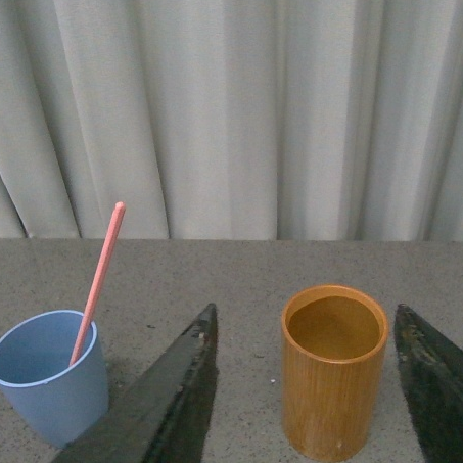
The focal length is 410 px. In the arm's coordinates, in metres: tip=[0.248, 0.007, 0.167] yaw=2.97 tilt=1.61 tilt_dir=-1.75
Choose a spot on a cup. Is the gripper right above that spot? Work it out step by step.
Cup: pixel (58, 397)
Where the gripper would land: below the image
Gap right in the image ≈ -0.162 m
Gap up in the image ≈ 0.119 m
Image right, in the arm's axes = (cos(yaw), sin(yaw)) = (cos(2.97), sin(2.97)) = (-0.985, 0.171)
Image up, in the arm's axes = (-sin(yaw), cos(yaw)) = (-0.171, -0.985)
Move = gap right · image right + gap up · image up = -0.162 · (-0.985, 0.171) + 0.119 · (-0.171, -0.985) = (0.139, -0.145) m
New position = tip + move = (0.248, 0.007) + (0.139, -0.145) = (0.387, -0.138) m
Length of the move = √(0.139² + (-0.145)²) = 0.201 m
Lined up (within 0.02 m)? 0.201 ≥ 0.02, so no
